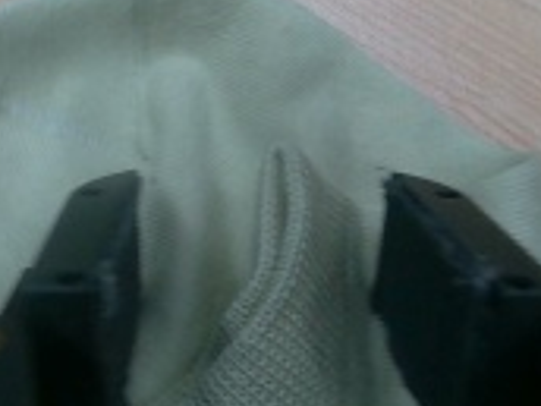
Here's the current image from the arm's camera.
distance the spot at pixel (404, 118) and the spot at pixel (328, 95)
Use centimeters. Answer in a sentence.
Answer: Measured in 3D, the distance from the spot at pixel (404, 118) to the spot at pixel (328, 95) is 1.2 centimeters.
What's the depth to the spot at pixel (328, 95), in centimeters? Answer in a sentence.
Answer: The spot at pixel (328, 95) sits 11.1 centimeters from the camera.
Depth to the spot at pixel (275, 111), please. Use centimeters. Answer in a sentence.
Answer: From where the picture was taken, the spot at pixel (275, 111) is about 11.2 centimeters away.
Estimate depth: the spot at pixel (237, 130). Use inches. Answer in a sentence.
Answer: The distance from the camera to the spot at pixel (237, 130) is 4.3 inches.
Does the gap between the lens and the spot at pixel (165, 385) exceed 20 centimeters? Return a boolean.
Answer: False
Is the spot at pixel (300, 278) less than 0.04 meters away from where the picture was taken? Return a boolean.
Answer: False
